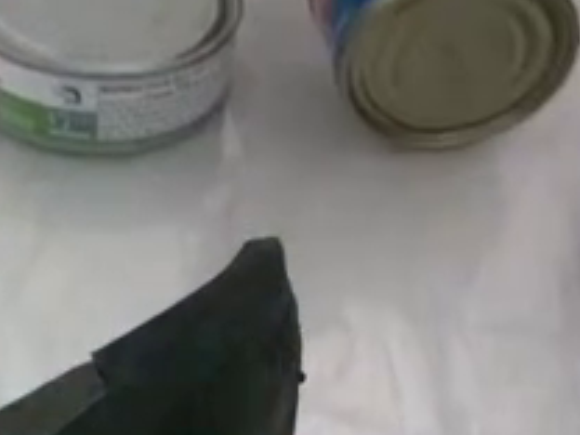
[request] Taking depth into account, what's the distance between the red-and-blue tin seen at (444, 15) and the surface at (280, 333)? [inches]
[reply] 7.4 in
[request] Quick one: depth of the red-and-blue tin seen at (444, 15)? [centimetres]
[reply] 26.3 cm
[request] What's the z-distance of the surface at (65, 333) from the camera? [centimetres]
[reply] 24.5 cm
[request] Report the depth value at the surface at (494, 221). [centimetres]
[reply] 29.3 cm
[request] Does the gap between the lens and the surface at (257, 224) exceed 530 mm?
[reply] Nope
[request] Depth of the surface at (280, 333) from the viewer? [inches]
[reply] 3.7 in
